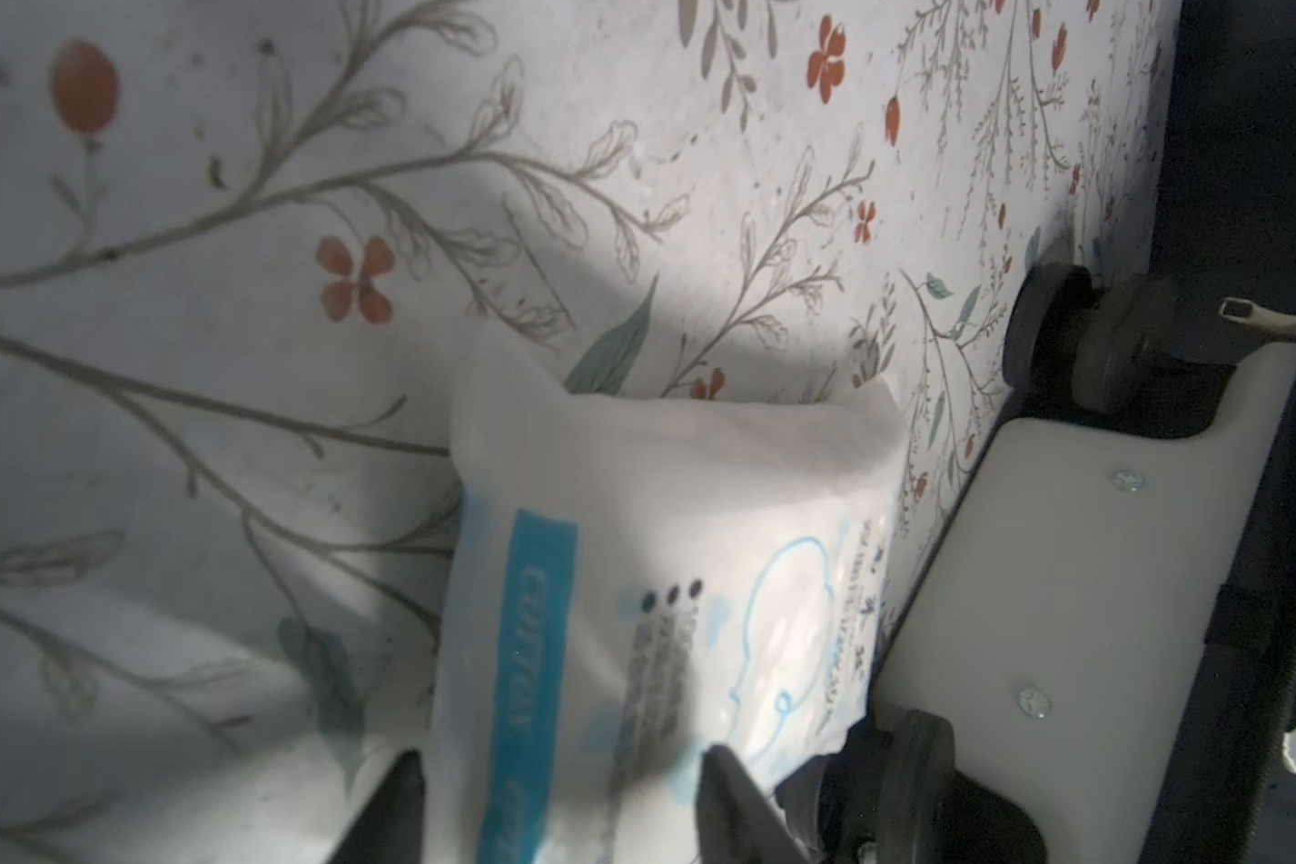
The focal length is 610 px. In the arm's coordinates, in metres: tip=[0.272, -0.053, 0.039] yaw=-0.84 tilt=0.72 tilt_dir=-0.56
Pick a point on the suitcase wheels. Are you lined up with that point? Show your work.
Suitcase wheels: at (906, 794)
Spot straight below the gripper: (556, 786)
Error right in the picture ≈ 0.135 m
Error up in the picture ≈ -0.080 m
Picture right, in the arm's axes = (cos(yaw), sin(yaw)) = (cos(-0.84), sin(-0.84)) = (0.667, -0.745)
Picture up, in the arm's axes = (-sin(yaw), cos(yaw)) = (0.745, 0.667)
Move = error right * picture right + error up * picture up = 0.135 * (0.667, -0.745) + (-0.080) * (0.745, 0.667) = (0.030, -0.154) m
New position = tip + move = (0.272, -0.053) + (0.030, -0.154) = (0.302, -0.207) m
Distance to move = sqrt(0.030^2 + (-0.154)^2) = 0.157 m
Lined up (within 0.02 m)? 0.157 >= 0.02, so no
